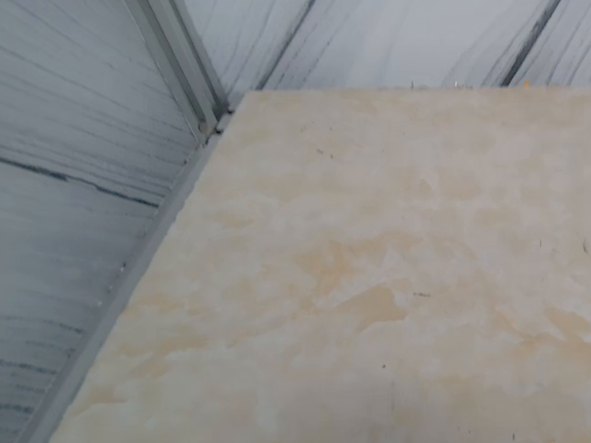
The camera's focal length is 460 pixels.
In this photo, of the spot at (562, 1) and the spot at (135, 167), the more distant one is the spot at (135, 167).
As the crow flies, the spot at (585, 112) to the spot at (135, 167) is 0.365 m.
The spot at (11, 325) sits 0.353 m from the camera.
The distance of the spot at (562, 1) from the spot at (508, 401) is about 0.299 m.
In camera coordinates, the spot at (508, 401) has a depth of 0.192 m.
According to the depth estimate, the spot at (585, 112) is 0.318 m from the camera.
